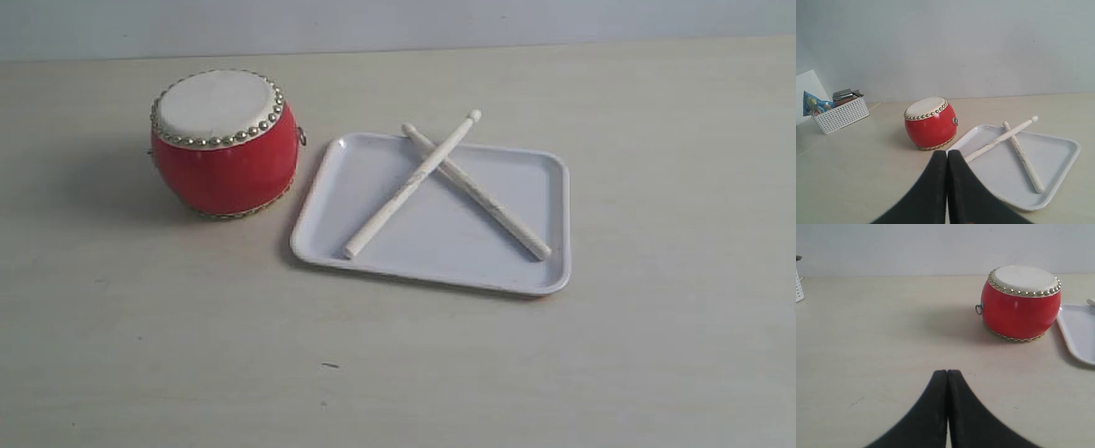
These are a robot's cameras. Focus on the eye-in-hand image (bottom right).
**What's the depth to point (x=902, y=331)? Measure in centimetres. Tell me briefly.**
Looking through the camera, point (x=902, y=331) is about 44.0 centimeters away.

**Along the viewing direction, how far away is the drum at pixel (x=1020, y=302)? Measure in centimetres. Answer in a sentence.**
Looking through the camera, the drum at pixel (x=1020, y=302) is about 36.9 centimeters away.

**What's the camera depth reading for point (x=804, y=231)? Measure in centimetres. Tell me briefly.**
From the lens, point (x=804, y=231) is about 56.8 centimeters away.

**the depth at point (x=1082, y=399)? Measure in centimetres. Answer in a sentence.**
The distance from the camera to point (x=1082, y=399) comes out to 31.9 centimeters.

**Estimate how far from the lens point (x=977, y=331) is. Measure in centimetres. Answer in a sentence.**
From where the picture was taken, point (x=977, y=331) is about 44.4 centimeters away.

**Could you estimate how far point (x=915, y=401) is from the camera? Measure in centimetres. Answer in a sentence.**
The distance from the camera to point (x=915, y=401) comes out to 31.2 centimeters.

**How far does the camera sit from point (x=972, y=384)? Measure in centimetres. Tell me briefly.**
In camera coordinates, point (x=972, y=384) has a depth of 33.8 centimeters.

